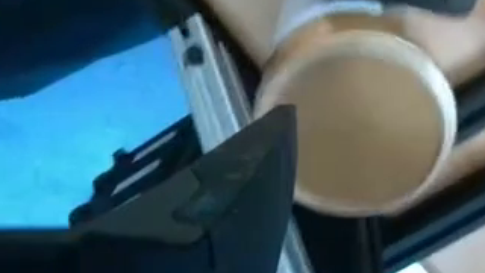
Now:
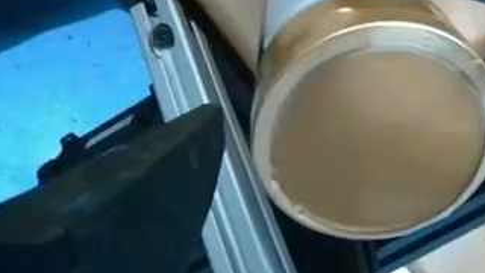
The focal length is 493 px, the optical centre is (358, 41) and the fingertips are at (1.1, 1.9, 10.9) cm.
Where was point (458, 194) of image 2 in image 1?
[426, 175]
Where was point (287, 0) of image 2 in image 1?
[287, 21]
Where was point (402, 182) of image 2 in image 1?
[377, 162]
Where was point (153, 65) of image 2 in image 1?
[187, 80]
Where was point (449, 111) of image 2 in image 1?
[411, 104]
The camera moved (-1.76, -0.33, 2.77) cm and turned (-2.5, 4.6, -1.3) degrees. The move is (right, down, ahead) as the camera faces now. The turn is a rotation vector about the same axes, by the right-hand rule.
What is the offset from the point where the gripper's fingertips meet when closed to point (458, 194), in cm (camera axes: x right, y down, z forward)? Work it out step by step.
Same point in image 1: (426, 175)
Lens distortion: small
Corrected for the turn = (426, 175) rotated by (2.5, -4.6, 1.3) degrees = (383, 152)
Shift in x = 383 - 458 = -75 px
Pixels from centre = 383 - 358 = 25 px
Depth = (focal length * move right - pixels from centre * move ahead) / shift = (493 * (-1.76) - 25 * 2.77) / (-75) = (-867.68 - 69.25) / (-75) = -936.93 / (-75) = 12.5 cm
Right of the camera = (x - centre x) * depth / focal length = (458 - 358) * 12.5 / 493 = 2.5 cm
Down from the camera = (y - centre y) * depth / focal length = (194 - 41) * 12.5 / 493 = 3.9 cm
Offset = (right, down, depth) - fingertips = (2.5, 3.9, 12.5) - (1.1, 1.9, 10.9) = (1.4, 2.0, 1.6) cm
Would the fingertips close on that exact spot? no
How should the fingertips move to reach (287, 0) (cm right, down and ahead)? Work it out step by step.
Same point in image 1: (287, 21)
Lens distortion: small
Corrected for the turn = (287, 21) rotated by (2.5, -4.6, 1.3) degrees = (247, -3)
Shift in x = 247 - 287 = -40 px
Pixels from centre = 247 - 358 = -111 px
Depth = (focal length * move right - pixels from centre * move ahead) / shift = (493 * (-1.76) - (-111) * 2.77) / (-40) = (-867.68 - (-307.47)) / (-40) = -560.21 / (-40) = 14.0 cm
Right of the camera = (x - centre x) * depth / focal length = (287 - 358) * 14.0 / 493 = -2.0 cm
Down from the camera = (y - centre y) * depth / focal length = (0 - 41) * 14.0 / 493 = -1.2 cm
Offset = (right, down, depth) - fingertips = (-2.0, -1.2, 14.0) - (1.1, 1.9, 10.9) = (-3.1, -3.1, 3.1) cm
Would the fingertips close on that exact spot? no
